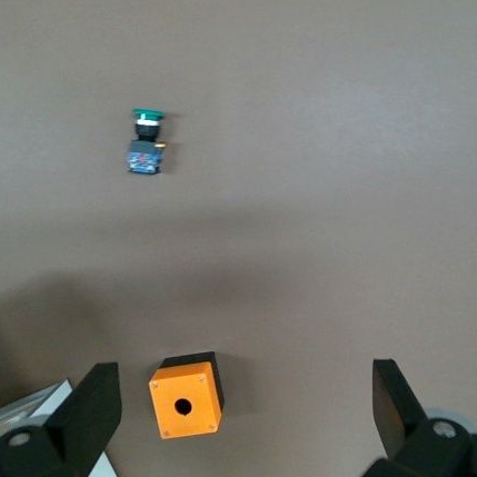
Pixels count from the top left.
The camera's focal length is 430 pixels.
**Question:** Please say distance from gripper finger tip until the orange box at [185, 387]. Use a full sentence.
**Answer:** The separation between the fingertips and the orange box at [185, 387] measures 40.6cm.

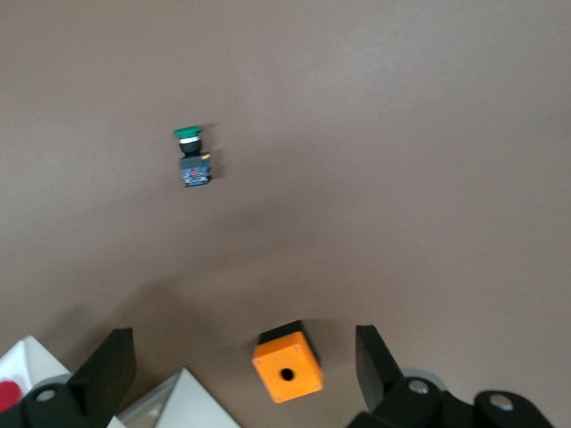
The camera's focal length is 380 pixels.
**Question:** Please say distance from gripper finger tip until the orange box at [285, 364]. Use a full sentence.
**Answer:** The separation between the fingertips and the orange box at [285, 364] measures 40.1cm.

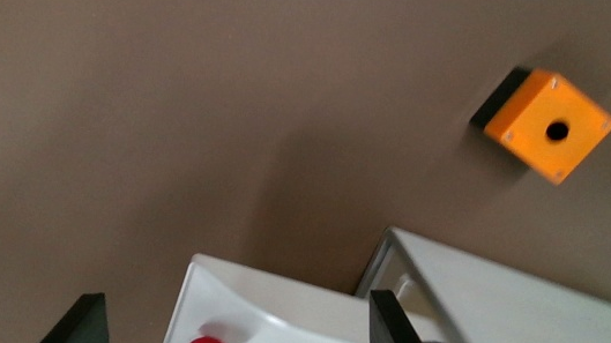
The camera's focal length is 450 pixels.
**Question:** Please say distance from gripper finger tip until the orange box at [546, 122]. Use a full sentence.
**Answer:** The separation between the fingertips and the orange box at [546, 122] measures 35.7cm.

